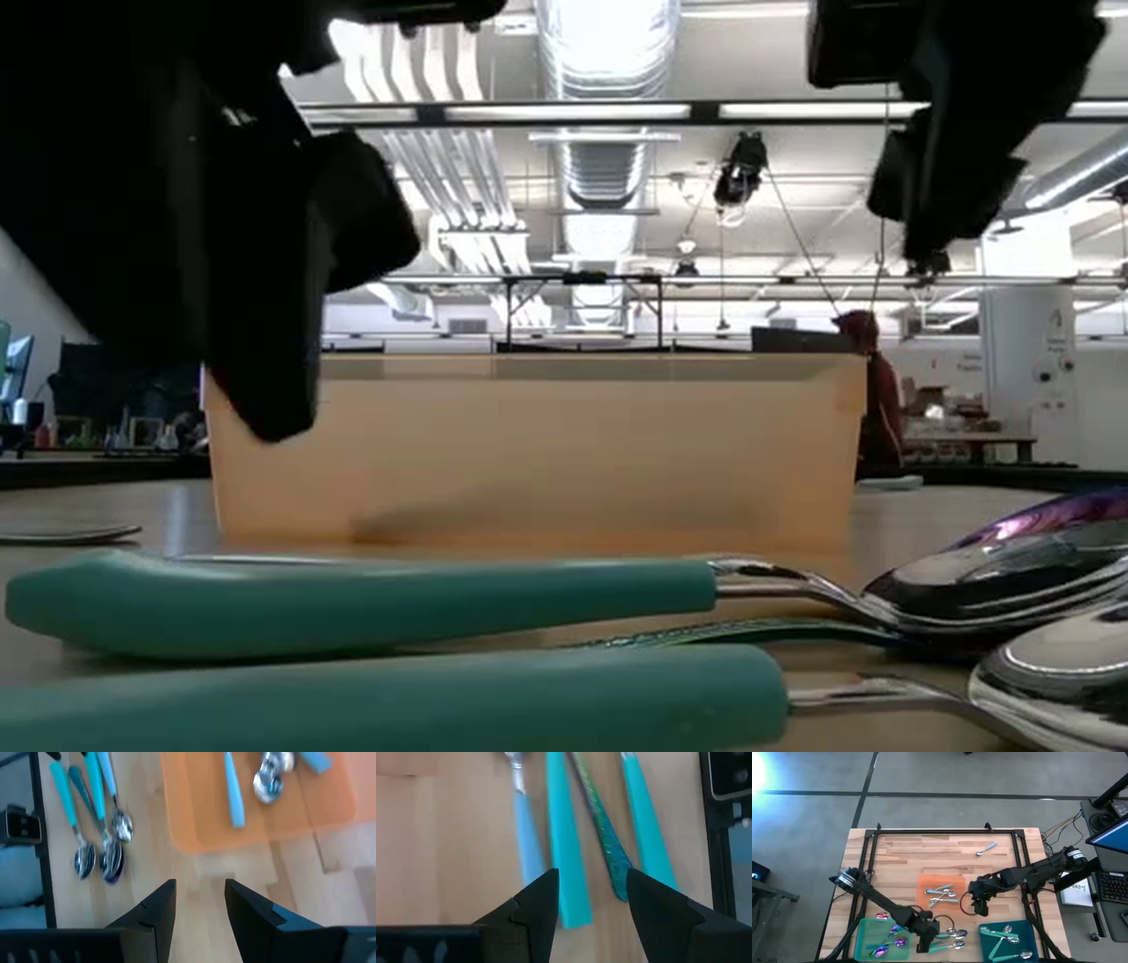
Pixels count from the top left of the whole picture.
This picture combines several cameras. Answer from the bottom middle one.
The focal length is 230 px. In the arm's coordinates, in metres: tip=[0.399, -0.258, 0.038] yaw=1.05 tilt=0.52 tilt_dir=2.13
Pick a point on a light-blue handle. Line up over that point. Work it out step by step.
Light-blue handle: at (527, 843)
Going straight down, the gripper lands at: (576, 875)
Gap right in the picture: about -0.029 m
Gap up in the picture: about 0.018 m
Picture right, in the arm's axes = (cos(yaw), sin(yaw)) = (cos(1.05), sin(1.05)) = (0.498, 0.867)
Picture up, in the arm's axes = (-sin(yaw), cos(yaw)) = (-0.867, 0.498)
Move = gap right * picture right + gap up * picture up = -0.029 * (0.498, 0.867) + 0.018 * (-0.867, 0.498) = (-0.030, -0.016) m
Target = tip + move = (0.399, -0.258) + (-0.030, -0.016) = (0.369, -0.274) m
Length of the move = sqrt((-0.030)^2 + (-0.016)^2) = 0.034 m
Lined up before the move (within 0.02 m)? 0.034 >= 0.02, so no
